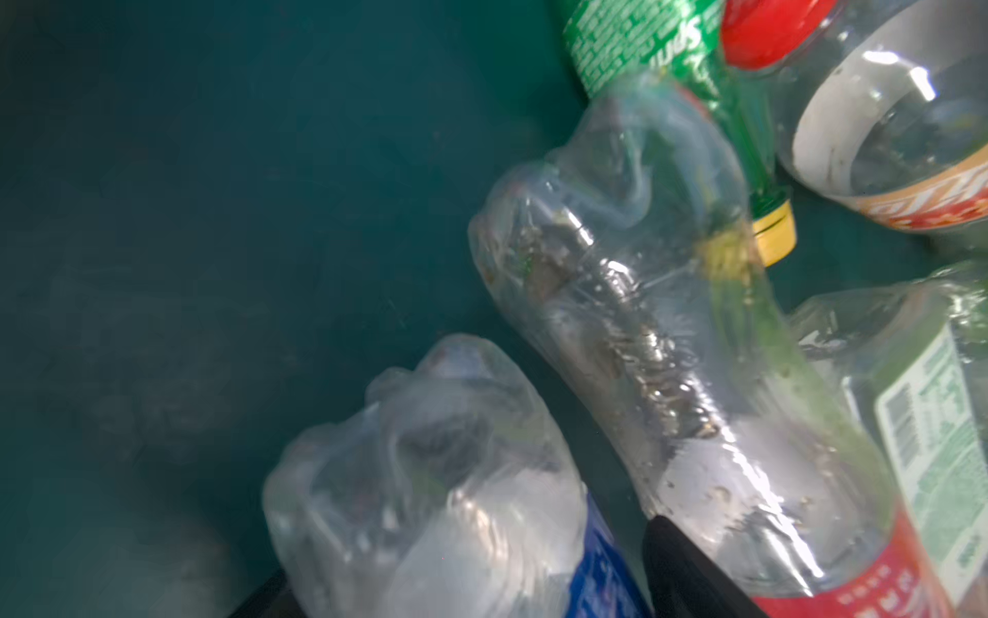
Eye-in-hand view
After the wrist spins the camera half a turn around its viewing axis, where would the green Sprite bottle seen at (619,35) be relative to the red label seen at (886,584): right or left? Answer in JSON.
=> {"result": "right"}
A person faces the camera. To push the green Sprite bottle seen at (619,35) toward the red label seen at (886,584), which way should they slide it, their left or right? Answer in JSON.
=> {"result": "left"}
